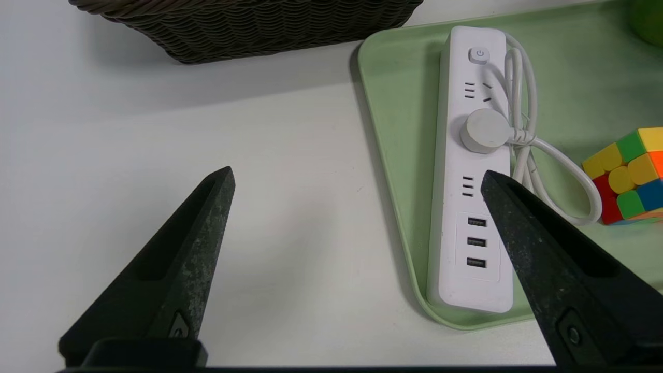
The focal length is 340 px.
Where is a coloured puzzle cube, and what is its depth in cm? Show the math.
Location: (624, 167)
Opposite edges: (622, 137), (627, 223)
Size in pixels = sqrt((627 - 622)**2 + (223 - 137)**2) = 86 px
Actual size ~ 6.3 cm
Distance = focal length * actual size / size in pixels = 340 * 6.3 / 86 = 24.9 cm
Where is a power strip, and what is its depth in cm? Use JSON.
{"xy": [470, 271], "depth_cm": 21.8}
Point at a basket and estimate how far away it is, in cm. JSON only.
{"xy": [205, 30], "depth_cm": 26.7}
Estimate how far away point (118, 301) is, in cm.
6.7
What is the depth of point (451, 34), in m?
0.291
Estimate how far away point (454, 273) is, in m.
0.218
